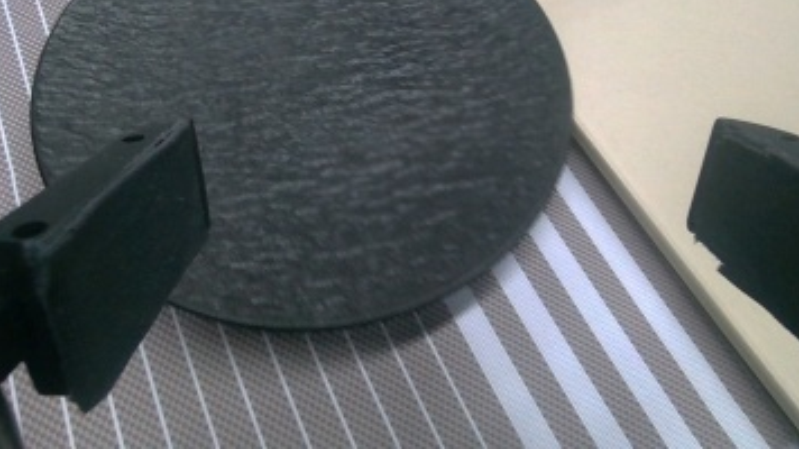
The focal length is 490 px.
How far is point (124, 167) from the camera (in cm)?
6.7
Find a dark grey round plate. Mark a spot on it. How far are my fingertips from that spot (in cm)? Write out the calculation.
Where the fingertips would meet: at (439, 158), depth: about 10.8 cm
Dark grey round plate: at (333, 32), depth: about 22.1 cm
Forward = object depth - fingertip depth = 22.1 - 10.8 = 11.3 cm
Right of the fingertips: about -4.3 cm
Down from the fingertips: about -6.2 cm
Straight-line distance = sqrt(forward^2 + right^2 + down^2) = sqrt(11.3^2 + (-4.3)^2 + (-6.2)^2) = 13.6 cm
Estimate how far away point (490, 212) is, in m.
0.182
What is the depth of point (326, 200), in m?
0.185
